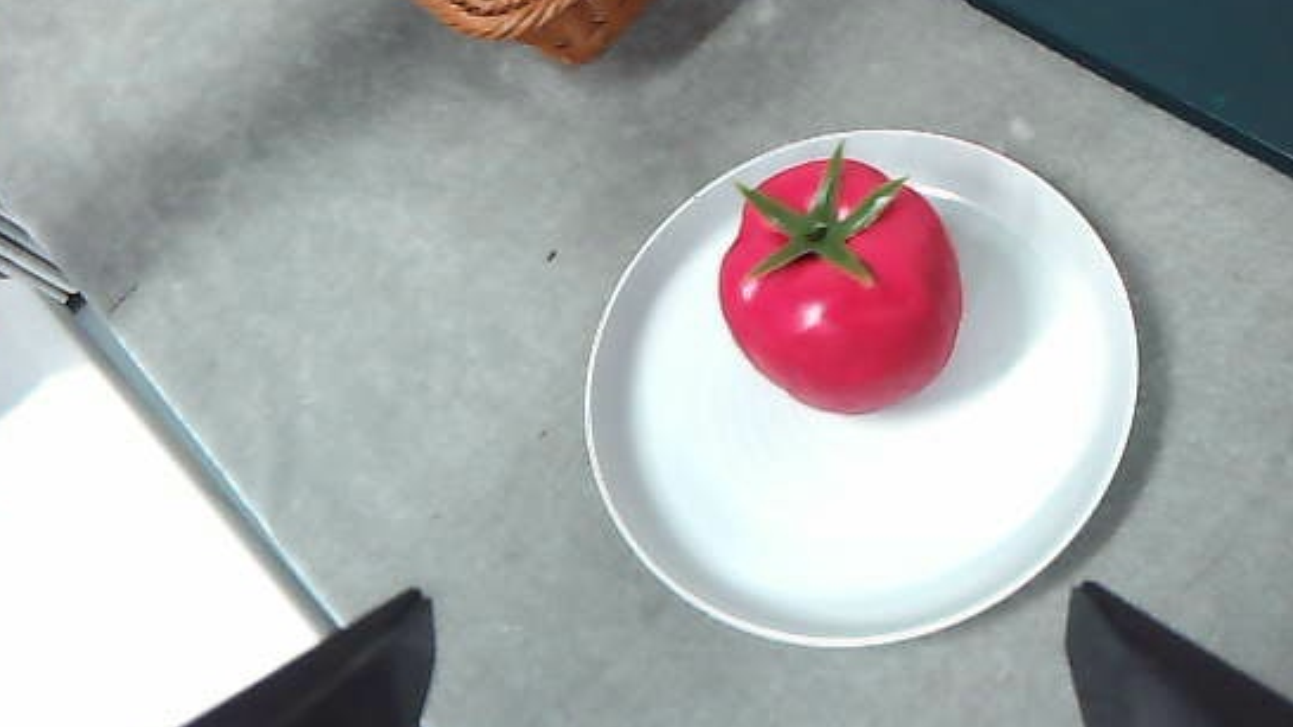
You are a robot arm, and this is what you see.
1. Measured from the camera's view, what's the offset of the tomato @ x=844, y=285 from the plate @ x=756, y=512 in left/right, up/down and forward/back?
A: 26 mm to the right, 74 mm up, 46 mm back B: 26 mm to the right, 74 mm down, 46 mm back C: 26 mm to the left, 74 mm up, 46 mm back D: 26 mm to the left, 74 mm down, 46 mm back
A
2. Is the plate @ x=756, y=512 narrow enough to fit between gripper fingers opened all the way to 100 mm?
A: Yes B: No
B
